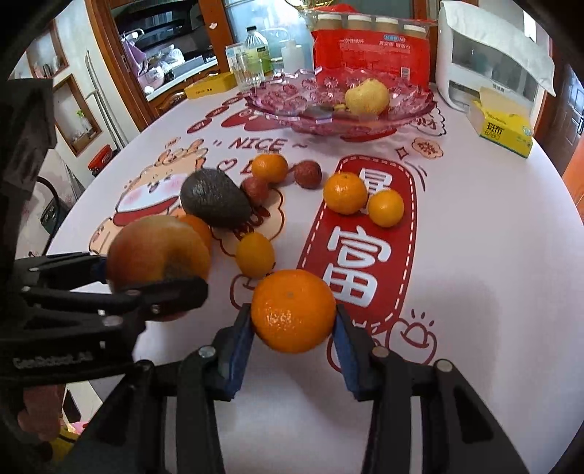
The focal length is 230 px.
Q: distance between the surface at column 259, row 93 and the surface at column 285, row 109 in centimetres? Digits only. 5.4
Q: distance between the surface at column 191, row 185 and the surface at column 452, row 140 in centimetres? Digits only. 38.1
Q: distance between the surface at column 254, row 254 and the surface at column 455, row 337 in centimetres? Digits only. 17.3
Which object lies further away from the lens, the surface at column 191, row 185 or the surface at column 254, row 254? surface at column 191, row 185
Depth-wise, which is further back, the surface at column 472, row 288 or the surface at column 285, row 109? surface at column 285, row 109
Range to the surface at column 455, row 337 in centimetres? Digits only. 13.0
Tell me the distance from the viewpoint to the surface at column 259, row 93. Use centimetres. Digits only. 27.5
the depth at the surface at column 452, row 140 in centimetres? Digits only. 25.9
